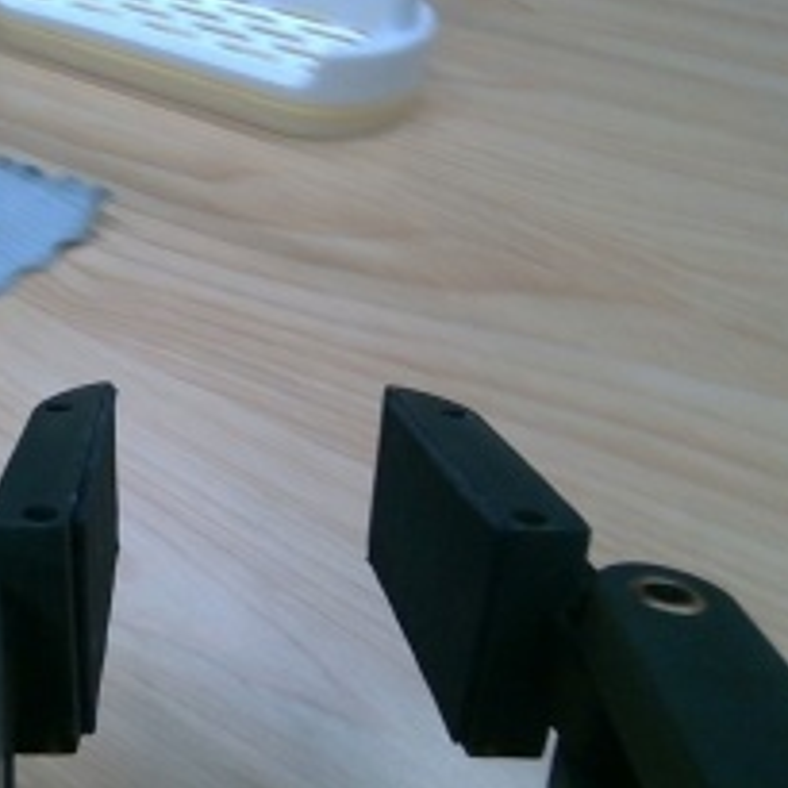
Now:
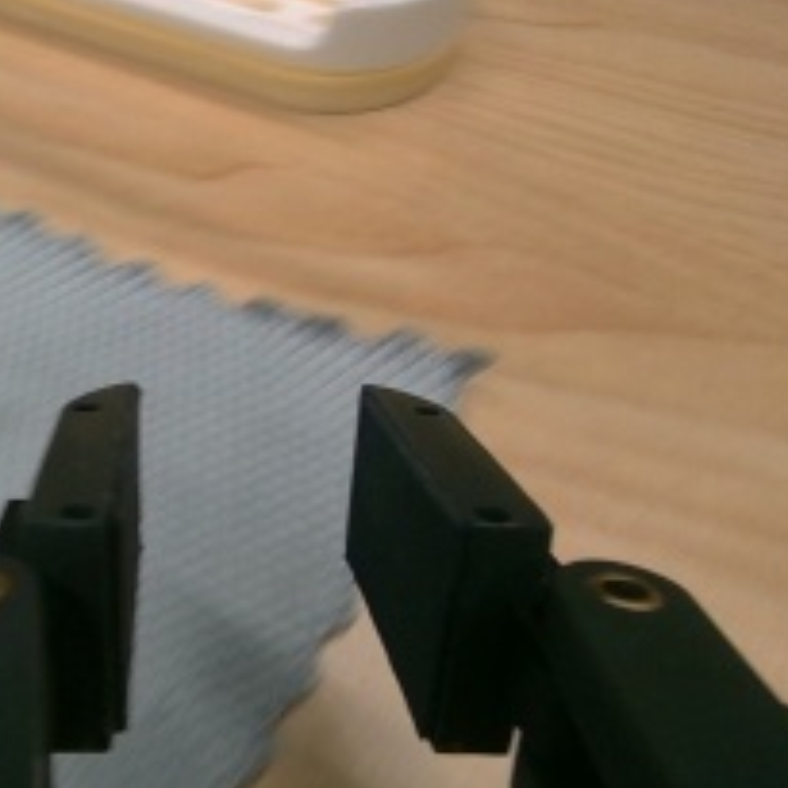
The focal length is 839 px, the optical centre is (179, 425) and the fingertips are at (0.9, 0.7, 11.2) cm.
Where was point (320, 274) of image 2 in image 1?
[305, 246]
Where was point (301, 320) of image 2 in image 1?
[288, 276]
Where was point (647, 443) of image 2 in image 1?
[552, 366]
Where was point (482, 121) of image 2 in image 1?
[437, 149]
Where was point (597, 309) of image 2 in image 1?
[519, 278]
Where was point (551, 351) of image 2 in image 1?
[482, 304]
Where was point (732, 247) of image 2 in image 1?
[625, 241]
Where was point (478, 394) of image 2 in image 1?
[424, 330]
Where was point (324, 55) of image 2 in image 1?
[312, 92]
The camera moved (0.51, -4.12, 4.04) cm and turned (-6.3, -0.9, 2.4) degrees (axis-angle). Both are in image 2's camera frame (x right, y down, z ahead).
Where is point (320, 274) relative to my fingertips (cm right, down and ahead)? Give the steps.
In image 1: (305, 246)
Lens distortion: small
Corrected for the turn = (305, 246) rotated by (6.3, 0.9, -2.4) degrees = (313, 141)
Shift in y = 141 − 274 = -133 px
Pixels from centre = 141 − 425 = -284 px
Depth = (focal length × move down − pixels from centre × move ahead) / shift = (839 × (-4.12) − (-284) × 4.04) / (-133) = (-3456.68 − (-1147.36)) / (-133) = -2309.32 / (-133) = 17.4 cm
Right of the camera = (x − centre x) × depth / focal length = (320 − 179) × 17.4 / 839 = 2.9 cm
Down from the camera = (y − centre y) × depth / focal length = (274 − 425) × 17.4 / 839 = -3.1 cm
From the fingertips = (right, down, depth) − fingertips = (2.9, -3.1, 17.4) − (0.9, 0.7, 11.2) = (2.0, -3.8, 6.2) cm
Is that point where the fingertips would close? no
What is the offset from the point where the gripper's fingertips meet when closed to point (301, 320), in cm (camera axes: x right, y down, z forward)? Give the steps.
In image 1: (288, 276)
Lens distortion: small
Corrected for the turn = (288, 276) rotated by (6.3, 0.9, -2.4) degrees = (296, 173)
Shift in y = 173 − 320 = -147 px
Pixels from centre = 173 − 425 = -252 px
Depth = (focal length × move down − pixels from centre × move ahead) / shift = (839 × (-4.12) − (-252) × 4.04) / (-147) = (-3456.68 − (-1018.08)) / (-147) = -2438.6 / (-147) = 16.6 cm
Right of the camera = (x − centre x) × depth / focal length = (301 − 179) × 16.6 / 839 = 2.4 cm
Down from the camera = (y − centre y) × depth / focal length = (320 − 425) × 16.6 / 839 = -2.1 cm
From the fingertips = (right, down, depth) − fingertips = (2.4, -2.1, 16.6) − (0.9, 0.7, 11.2) = (1.5, -2.8, 5.4) cm
Is that point where the fingertips would close? no
